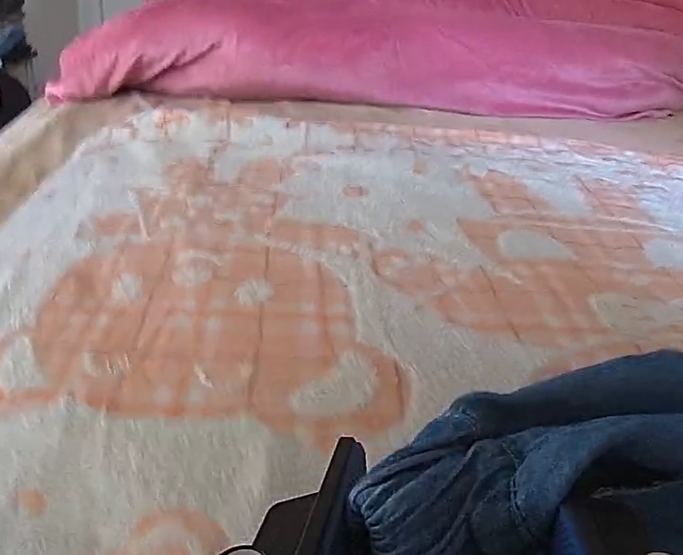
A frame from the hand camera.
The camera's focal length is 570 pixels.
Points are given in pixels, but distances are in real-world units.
### distance from point (650, 244) to point (484, 509)?
41.7 cm

### Please tell me the depth of point (484, 509) as seen from the camera.
9.5 cm

### Range to point (316, 176)?
53.3 cm

### Tell me how far into the scene point (650, 244) sits, measured from the camera.
43.2 cm

